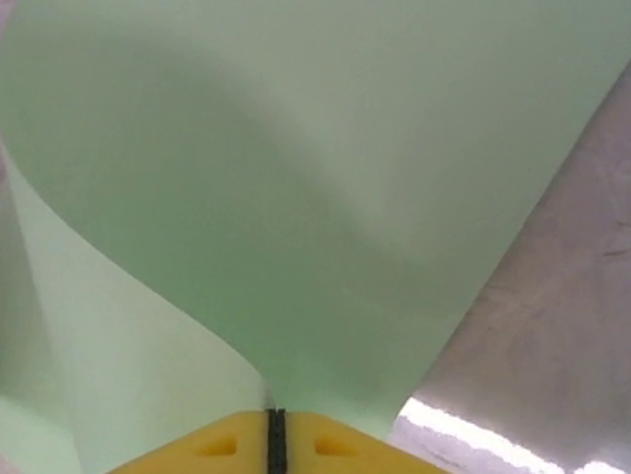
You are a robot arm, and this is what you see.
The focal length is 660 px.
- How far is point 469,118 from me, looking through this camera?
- ~105 mm
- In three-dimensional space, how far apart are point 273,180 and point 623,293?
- ~60 mm
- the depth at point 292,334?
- ~125 mm
